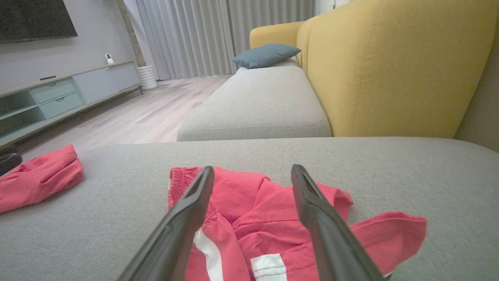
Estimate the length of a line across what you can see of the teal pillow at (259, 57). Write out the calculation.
True span ~ 53.3 cm
Edges: (237, 64), (295, 47)
Apparent span = sqrt((295 - 237)**2 + (64 - 47)**2) = 60 px
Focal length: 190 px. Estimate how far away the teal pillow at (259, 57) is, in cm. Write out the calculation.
Distance from the camera = focal length * true span / apparent span = 190 * 53.3 / 60 = 168.8 cm
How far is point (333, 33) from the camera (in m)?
0.678
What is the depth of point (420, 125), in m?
0.497
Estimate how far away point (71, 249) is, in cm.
26.3
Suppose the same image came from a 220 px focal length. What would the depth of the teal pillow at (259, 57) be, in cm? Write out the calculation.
Distance from the camera = focal length * true span / apparent span = 220 * 53.3 / 60 = 195.4 cm
